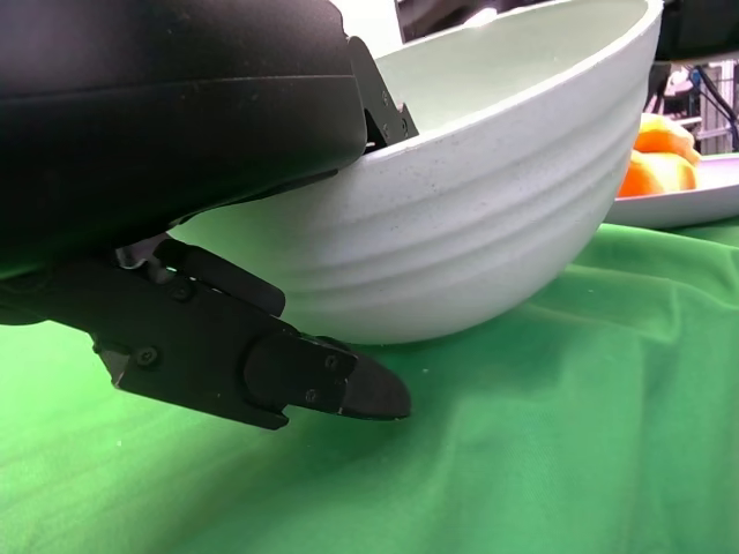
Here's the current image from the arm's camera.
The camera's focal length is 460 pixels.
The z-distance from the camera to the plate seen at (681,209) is 10.3 in.
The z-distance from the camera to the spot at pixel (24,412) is 7.4 in.
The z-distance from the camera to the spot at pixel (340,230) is 4.5 in.
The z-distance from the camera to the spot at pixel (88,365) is 9.2 in.
